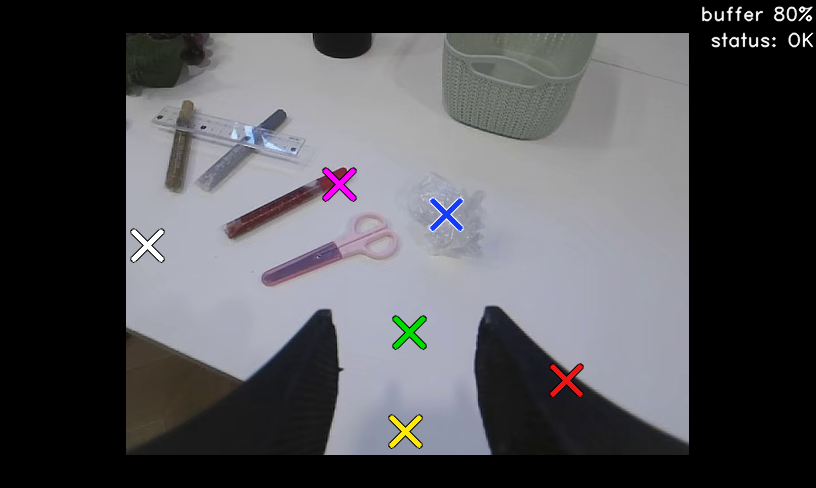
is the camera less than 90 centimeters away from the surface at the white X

Yes

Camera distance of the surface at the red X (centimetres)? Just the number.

8.3

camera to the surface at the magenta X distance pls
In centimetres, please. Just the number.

45.0

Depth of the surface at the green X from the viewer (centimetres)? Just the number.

36.1

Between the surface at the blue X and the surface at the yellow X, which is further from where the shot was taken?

surface at the blue X

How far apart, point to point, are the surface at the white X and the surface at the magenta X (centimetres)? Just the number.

18.0

